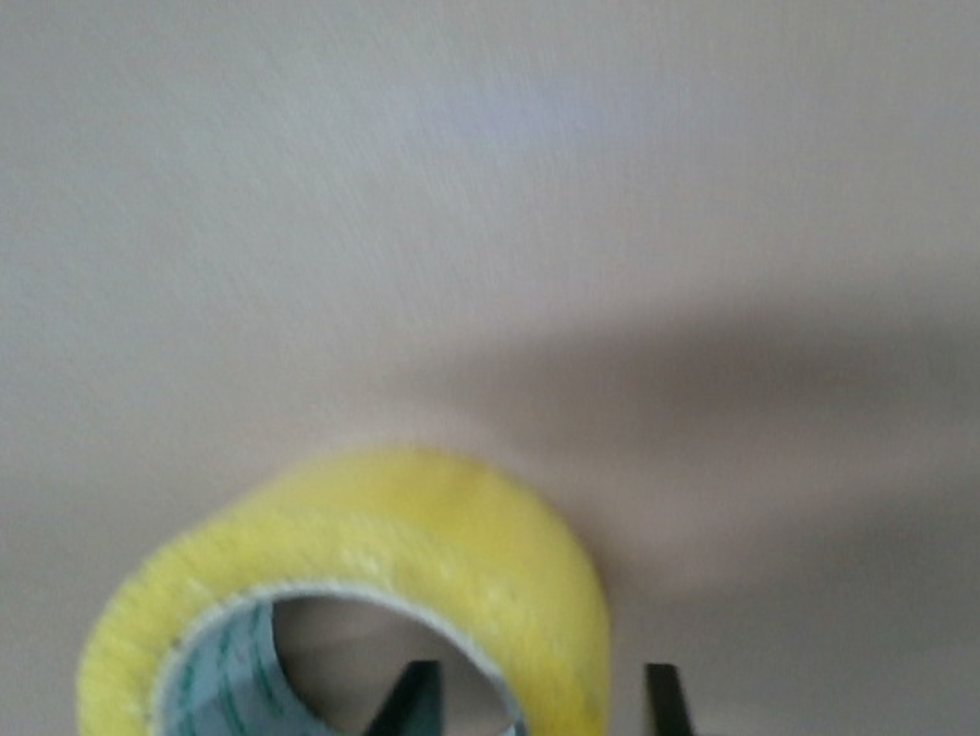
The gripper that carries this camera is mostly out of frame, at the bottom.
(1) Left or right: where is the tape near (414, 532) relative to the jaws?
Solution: left
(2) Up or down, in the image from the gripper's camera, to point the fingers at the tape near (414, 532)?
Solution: up
